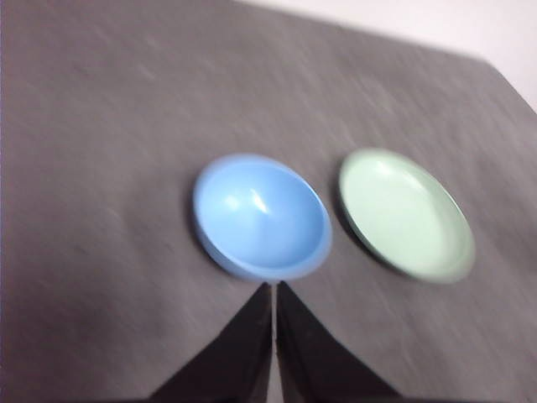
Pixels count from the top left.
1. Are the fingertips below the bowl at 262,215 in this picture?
Yes.
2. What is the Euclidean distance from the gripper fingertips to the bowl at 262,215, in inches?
It measures 11.5 in.
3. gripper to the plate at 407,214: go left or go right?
Right, no doubt.
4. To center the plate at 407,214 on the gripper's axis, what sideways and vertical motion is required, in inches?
Move 7.2 in to the right and 5.1 in down.
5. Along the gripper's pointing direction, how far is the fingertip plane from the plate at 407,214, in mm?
384 mm more.
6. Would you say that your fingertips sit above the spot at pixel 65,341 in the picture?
Yes.
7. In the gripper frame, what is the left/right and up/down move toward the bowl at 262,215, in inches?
The sideways and vertical offset from the gripper's axis to the bowl at 262,215 is 0.6 in to the left and 3.5 in down.
